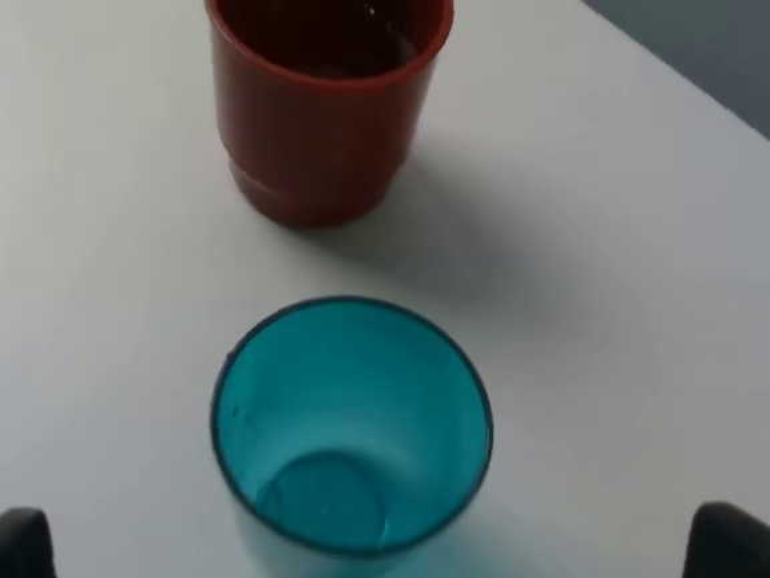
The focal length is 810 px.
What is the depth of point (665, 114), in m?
0.375
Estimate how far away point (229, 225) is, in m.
0.329
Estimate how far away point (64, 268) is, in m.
0.315
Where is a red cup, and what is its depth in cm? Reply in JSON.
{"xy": [328, 101], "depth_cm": 25.8}
